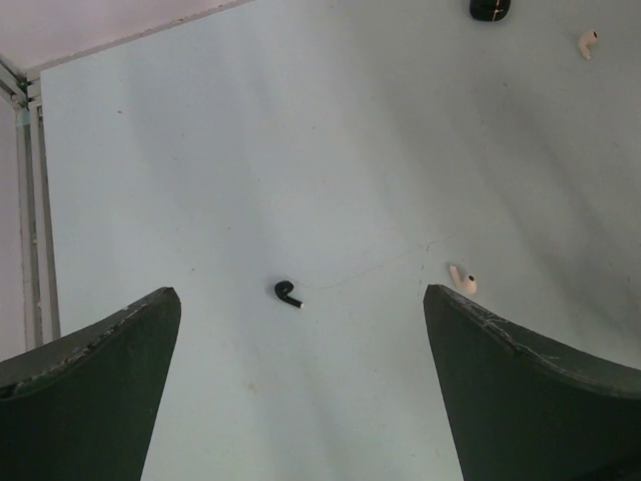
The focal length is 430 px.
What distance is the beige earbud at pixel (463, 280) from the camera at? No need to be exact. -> I'd say 16 inches.
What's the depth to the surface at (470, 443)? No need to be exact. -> The camera is 4 inches from the surface at (470, 443).
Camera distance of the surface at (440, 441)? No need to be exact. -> Around 14 inches.
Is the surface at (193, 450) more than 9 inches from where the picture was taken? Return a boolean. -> True
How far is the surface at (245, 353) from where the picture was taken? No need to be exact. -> Close to 16 inches.
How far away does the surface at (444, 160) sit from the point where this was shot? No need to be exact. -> 18 inches from the camera.
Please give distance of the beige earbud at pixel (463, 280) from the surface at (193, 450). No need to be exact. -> My estimate is 11 inches.
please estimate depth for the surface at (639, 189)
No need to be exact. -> Around 17 inches.
